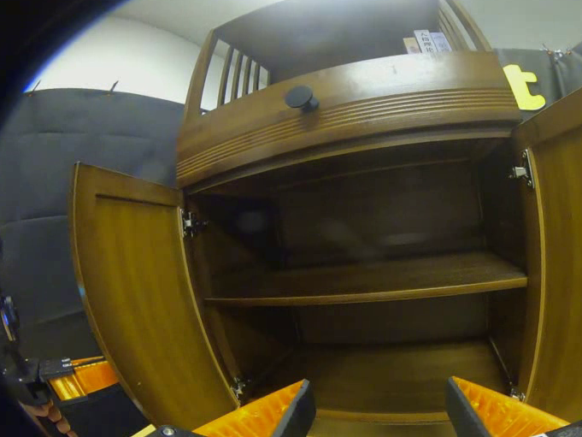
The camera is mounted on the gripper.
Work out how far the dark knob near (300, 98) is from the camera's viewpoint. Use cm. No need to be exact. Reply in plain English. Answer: The dark knob near (300, 98) lies at roughly 33 centimeters from the camera.
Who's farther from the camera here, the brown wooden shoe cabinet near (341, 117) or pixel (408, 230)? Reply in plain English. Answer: From the camera's viewpoint, the farther of the brown wooden shoe cabinet near (341, 117) and pixel (408, 230) is pixel (408, 230).
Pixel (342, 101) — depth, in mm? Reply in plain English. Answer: Pixel (342, 101) appears at a camera distance of 334 millimeters.
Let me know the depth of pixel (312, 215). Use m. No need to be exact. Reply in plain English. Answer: Pixel (312, 215) appears at a camera distance of 0.71 meters.
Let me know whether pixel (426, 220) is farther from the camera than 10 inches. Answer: yes
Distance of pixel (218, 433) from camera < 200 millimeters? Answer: yes
